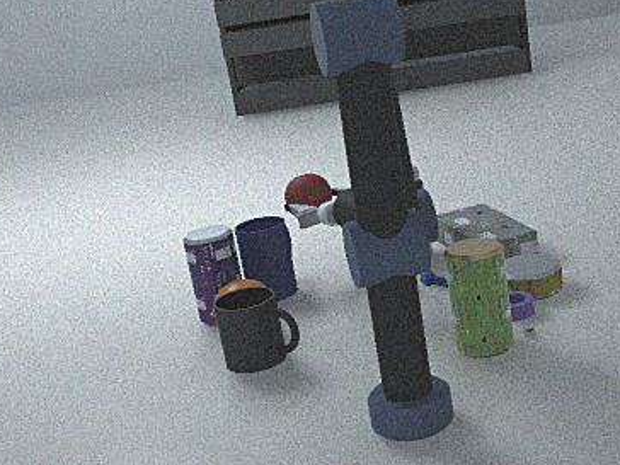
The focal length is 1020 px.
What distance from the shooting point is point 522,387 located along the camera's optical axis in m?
1.05

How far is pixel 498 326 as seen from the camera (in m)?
1.12

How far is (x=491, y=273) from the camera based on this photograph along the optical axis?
3.606 ft

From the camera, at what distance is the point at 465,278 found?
110.2 cm

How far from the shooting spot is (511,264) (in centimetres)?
129.3

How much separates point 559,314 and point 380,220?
1.240 feet

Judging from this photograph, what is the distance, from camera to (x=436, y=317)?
49.72 inches

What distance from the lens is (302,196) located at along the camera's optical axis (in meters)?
1.41

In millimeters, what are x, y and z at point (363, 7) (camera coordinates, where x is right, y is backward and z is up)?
(46, -864, 190)

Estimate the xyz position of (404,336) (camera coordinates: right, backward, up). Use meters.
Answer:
(0.090, -0.968, -0.099)

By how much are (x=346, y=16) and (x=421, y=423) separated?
0.39 meters

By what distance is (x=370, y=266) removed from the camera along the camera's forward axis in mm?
936

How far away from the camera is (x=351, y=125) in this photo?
902 mm

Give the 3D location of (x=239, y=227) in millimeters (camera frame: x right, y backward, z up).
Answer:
(-97, -1431, 7)
